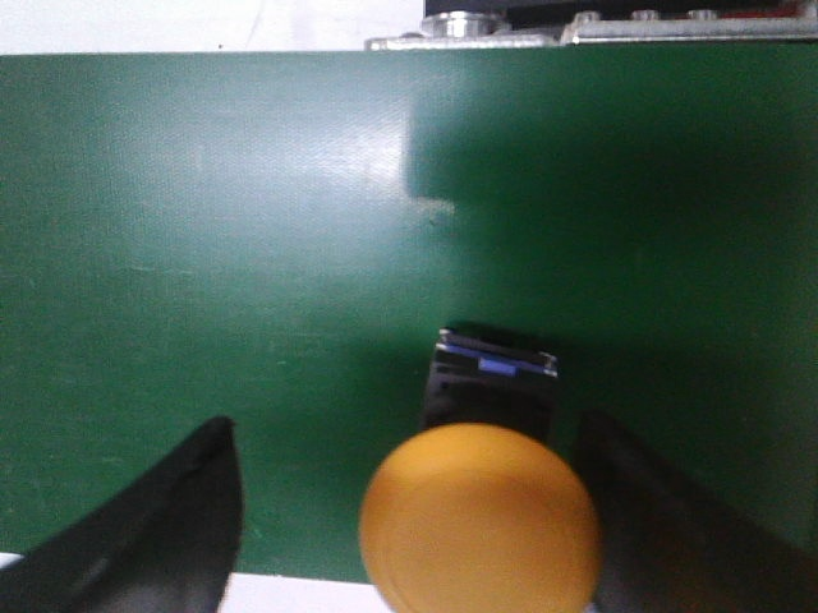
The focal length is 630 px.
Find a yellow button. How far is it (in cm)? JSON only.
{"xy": [478, 522], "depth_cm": 9.8}
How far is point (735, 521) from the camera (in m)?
0.08
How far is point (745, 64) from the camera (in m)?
0.15
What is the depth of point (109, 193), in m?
0.18
